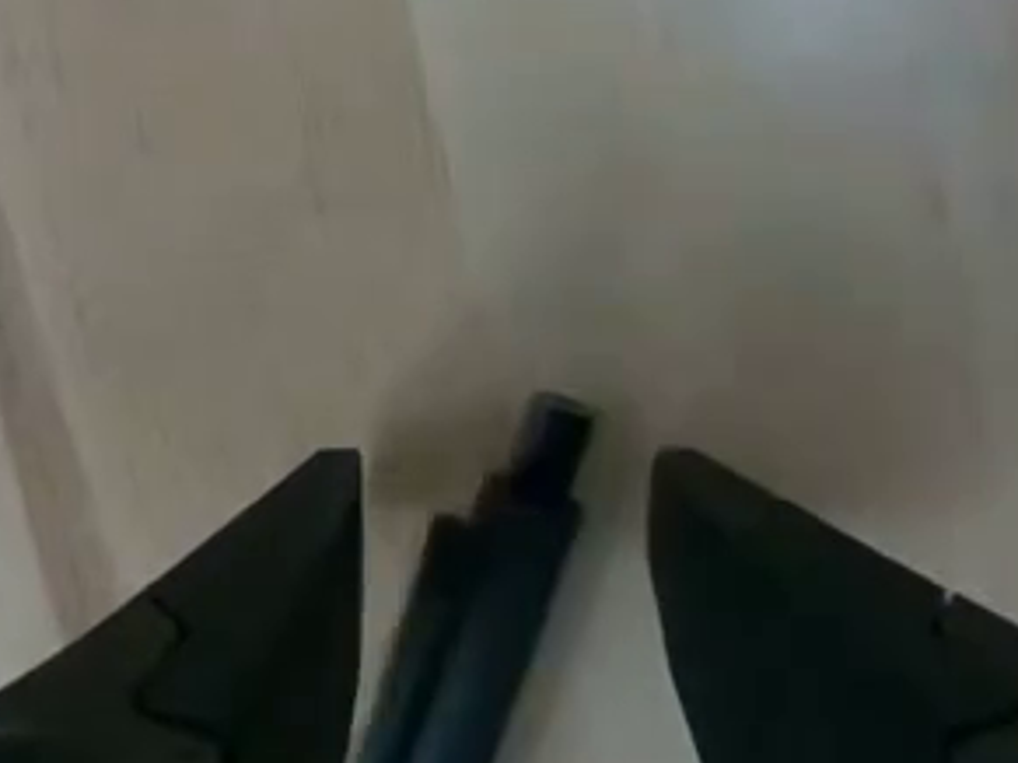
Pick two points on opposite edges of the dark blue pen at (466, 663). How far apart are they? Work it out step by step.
Real span ≈ 1.2 cm
Edges: (395, 638), (520, 682)
Span in the image = √((520 - 395)² + (682 - 638)²) = 133 px
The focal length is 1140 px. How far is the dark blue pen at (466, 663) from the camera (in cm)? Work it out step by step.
Depth = focal length · real span / span in the image = 1140 · 1.2 / 133 = 10.3 cm
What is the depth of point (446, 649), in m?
0.103
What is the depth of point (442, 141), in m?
0.096
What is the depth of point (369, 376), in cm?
10.1
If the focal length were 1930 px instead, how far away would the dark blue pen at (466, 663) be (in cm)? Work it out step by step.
Depth = focal length · real span / span in the image = 1930 · 1.2 / 133 = 17.4 cm
